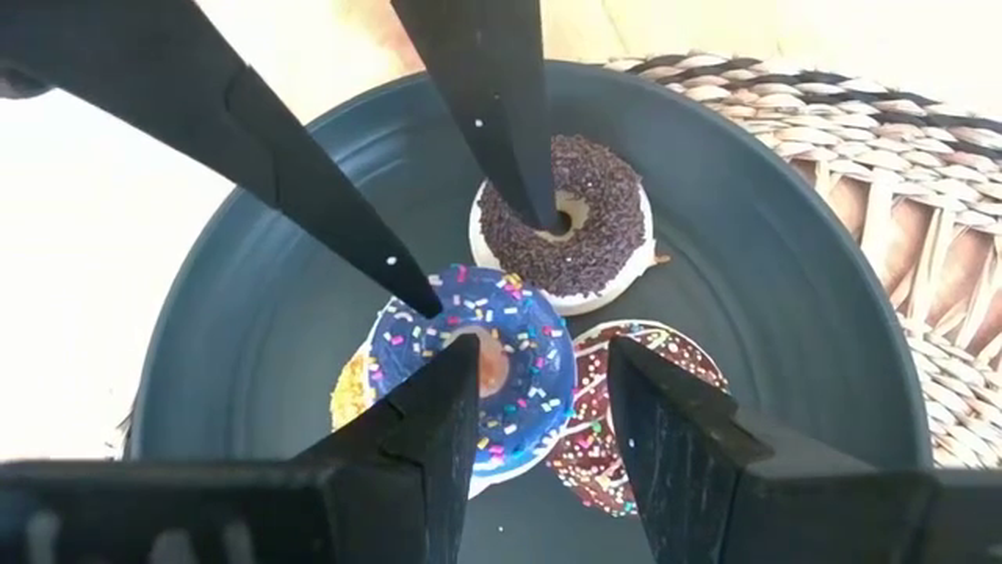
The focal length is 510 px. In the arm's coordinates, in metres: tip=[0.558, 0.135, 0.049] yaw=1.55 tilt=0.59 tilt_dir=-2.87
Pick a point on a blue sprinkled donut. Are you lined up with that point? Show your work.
Blue sprinkled donut: pixel (489, 300)
Spot straight below the gripper: (550, 366)
Error right in the image: about -0.013 m
Error up in the image: about 0.015 m
Image right, in the arm's axes = (cos(yaw), sin(yaw)) = (cos(1.55), sin(1.55)) = (0.021, 1.000)
Image up, in the arm's axes = (-sin(yaw), cos(yaw)) = (-1.000, 0.021)
Move = error right * image right + error up * image up = -0.013 * (0.021, 1.000) + 0.015 * (-1.000, 0.021) = (-0.015, -0.013) m
New position = tip + move = (0.558, 0.135) + (-0.015, -0.013) = (0.543, 0.122) m
Length of the move = sqrt((-0.015)^2 + (-0.013)^2) = 0.01985 m
Lined up (within 0.02 m)? 0.01985 < 0.02, so yes
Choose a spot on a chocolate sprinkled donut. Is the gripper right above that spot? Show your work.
Chocolate sprinkled donut: pixel (586, 462)
Spot straight below the gripper: (550, 366)
Error right in the image: about 0.007 m
Error up in the image: about -0.023 m
Image right, in the arm's axes = (cos(yaw), sin(yaw)) = (cos(1.55), sin(1.55)) = (0.021, 1.000)
Image up, in the arm's axes = (-sin(yaw), cos(yaw)) = (-1.000, 0.021)
Move = error right * image right + error up * image up = 0.007 * (0.021, 1.000) + (-0.023) * (-1.000, 0.021) = (0.023, 0.007) m
New position = tip + move = (0.558, 0.135) + (0.023, 0.007) = (0.581, 0.142) m
Length of the move = sqrt(0.023^2 + 0.007^2) = 0.024 m
Lined up (within 0.02 m)? 0.024 >= 0.02, so no
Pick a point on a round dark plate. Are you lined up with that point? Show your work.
Round dark plate: pixel (767, 289)
Spot straight below the gripper: (550, 366)
Error right in the image: about 0.055 m
Error up in the image: about 0.020 m
Image right, in the arm's axes = (cos(yaw), sin(yaw)) = (cos(1.55), sin(1.55)) = (0.021, 1.000)
Image up, in the arm's axes = (-sin(yaw), cos(yaw)) = (-1.000, 0.021)
Move = error right * image right + error up * image up = 0.055 * (0.021, 1.000) + 0.020 * (-1.000, 0.021) = (-0.019, 0.055) m
New position = tip + move = (0.558, 0.135) + (-0.019, 0.055) = (0.539, 0.190) m
Length of the move = sqrt((-0.019)^2 + 0.055^2) = 0.058 m
Lined up (within 0.02 m)? 0.058 >= 0.02, so no
